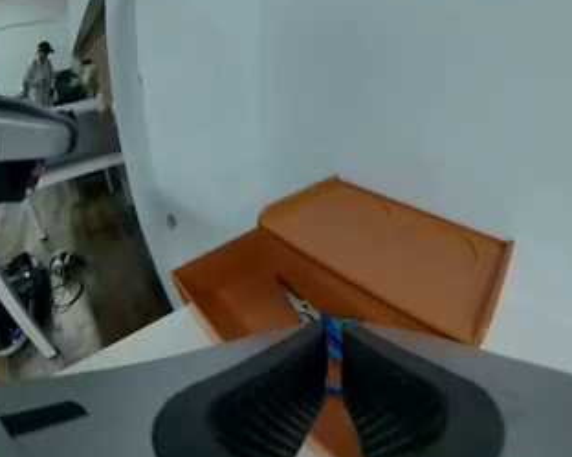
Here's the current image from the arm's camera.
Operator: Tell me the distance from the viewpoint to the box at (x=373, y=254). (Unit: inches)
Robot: 11
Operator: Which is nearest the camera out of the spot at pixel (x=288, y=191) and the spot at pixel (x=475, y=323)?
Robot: spot at pixel (x=475, y=323)
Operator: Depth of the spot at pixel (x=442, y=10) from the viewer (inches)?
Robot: 8
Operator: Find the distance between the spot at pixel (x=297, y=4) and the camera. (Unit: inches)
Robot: 14
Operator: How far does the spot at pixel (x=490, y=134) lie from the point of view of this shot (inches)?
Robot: 9
